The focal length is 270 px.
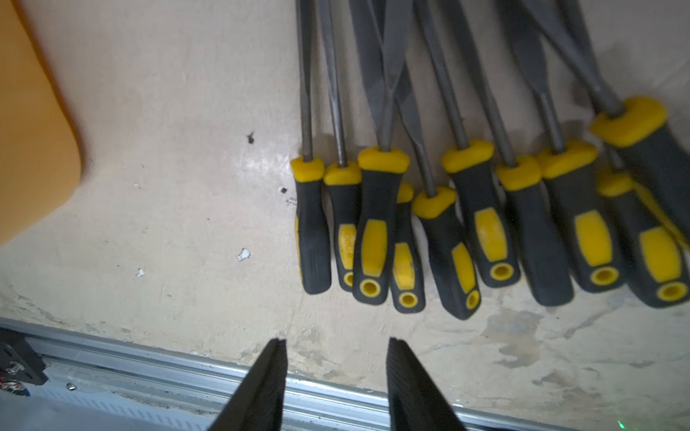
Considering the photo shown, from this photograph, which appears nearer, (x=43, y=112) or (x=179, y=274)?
(x=43, y=112)

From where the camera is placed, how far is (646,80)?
0.084 meters

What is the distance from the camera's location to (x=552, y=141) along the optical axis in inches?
3.59

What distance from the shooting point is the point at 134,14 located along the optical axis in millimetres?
93

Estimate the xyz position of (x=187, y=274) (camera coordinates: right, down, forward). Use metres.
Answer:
(-0.099, 0.034, 0.165)

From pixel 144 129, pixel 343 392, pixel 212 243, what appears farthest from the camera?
pixel 343 392

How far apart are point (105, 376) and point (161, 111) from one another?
28.7 cm

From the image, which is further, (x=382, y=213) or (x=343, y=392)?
(x=343, y=392)

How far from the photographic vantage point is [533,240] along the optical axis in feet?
0.329

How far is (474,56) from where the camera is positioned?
8.3cm

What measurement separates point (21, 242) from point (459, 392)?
310 millimetres

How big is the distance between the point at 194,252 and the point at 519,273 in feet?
0.537

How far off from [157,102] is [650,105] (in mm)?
166

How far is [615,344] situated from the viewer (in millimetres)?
143

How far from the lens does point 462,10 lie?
0.258 ft

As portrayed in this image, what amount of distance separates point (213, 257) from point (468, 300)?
0.136 metres

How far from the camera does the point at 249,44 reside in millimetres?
93

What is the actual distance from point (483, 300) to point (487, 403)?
0.095 meters

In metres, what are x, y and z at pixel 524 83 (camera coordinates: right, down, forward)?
(0.059, -0.041, 0.089)

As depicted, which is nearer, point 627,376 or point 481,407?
point 627,376

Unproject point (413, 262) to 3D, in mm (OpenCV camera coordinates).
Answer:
(29, 19, 115)

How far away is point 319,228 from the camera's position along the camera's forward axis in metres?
0.112

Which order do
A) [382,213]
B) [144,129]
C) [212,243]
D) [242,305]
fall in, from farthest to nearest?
[242,305] > [212,243] > [144,129] > [382,213]
